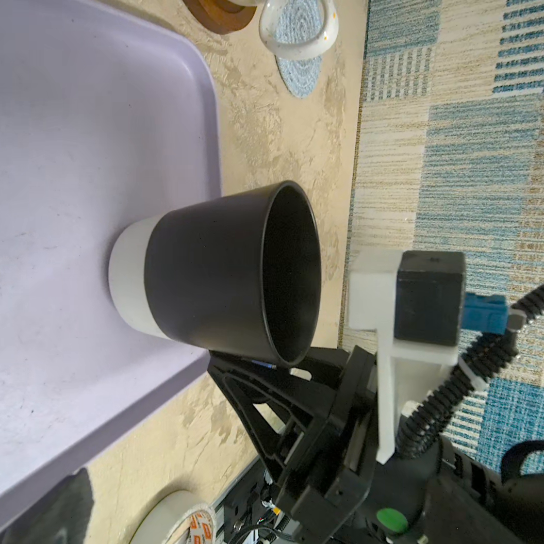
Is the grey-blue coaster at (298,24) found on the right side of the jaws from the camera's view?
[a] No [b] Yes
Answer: [b] Yes
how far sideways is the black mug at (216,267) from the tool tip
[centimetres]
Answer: 1.6 centimetres left
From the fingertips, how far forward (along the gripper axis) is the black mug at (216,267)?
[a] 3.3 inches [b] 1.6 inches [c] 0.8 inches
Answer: [a] 3.3 inches
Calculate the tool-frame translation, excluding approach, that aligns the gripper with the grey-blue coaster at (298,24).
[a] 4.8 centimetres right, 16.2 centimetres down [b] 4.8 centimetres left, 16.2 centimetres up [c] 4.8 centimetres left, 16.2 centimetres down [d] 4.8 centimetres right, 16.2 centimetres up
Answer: [d] 4.8 centimetres right, 16.2 centimetres up
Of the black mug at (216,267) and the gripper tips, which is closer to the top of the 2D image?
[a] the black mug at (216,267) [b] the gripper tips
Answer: [a] the black mug at (216,267)
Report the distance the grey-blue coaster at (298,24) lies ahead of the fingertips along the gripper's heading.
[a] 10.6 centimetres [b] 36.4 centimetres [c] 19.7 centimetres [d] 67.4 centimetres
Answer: [b] 36.4 centimetres
